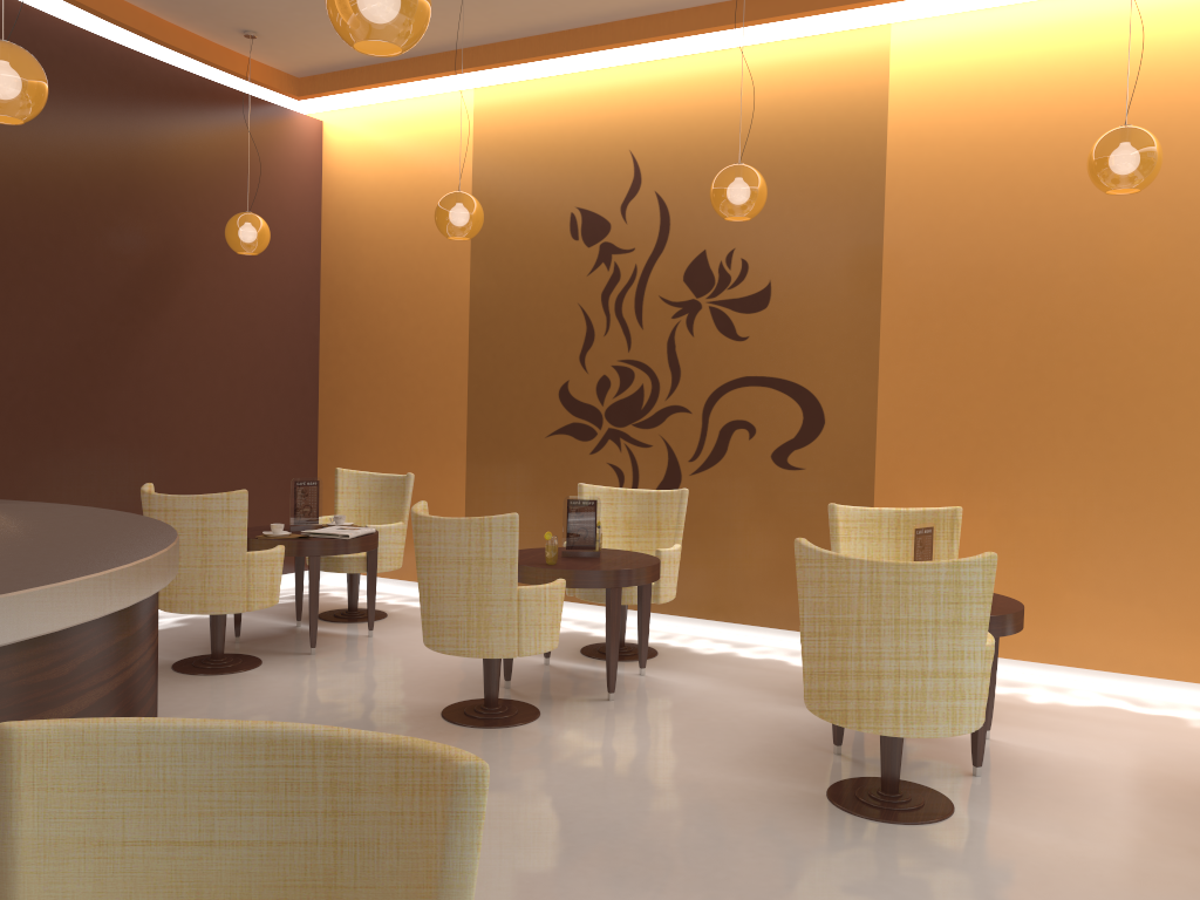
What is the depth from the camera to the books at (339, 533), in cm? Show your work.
Edge pixels: (300, 532), (377, 531)
Actual size across the line of sight ~ 47.1 cm
Apparent size = sqrt((377 - 300)**2 + (532 - 531)**2) = 77 px
Focal length ~ 1040 px
Distance = focal length * actual size / apparent size = 1040 * 47.1 / 77 = 636.2 cm
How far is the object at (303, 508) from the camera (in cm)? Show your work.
Edge pixels: (305, 480), (304, 529)
Actual size across the line of sight ~ 31.2 cm
Apparent size = sqrt((305 - 304)**2 + (529 - 480)**2) = 49 px
Distance = focal length * actual size / apparent size = 1040 * 31.2 / 49 = 662.2 cm
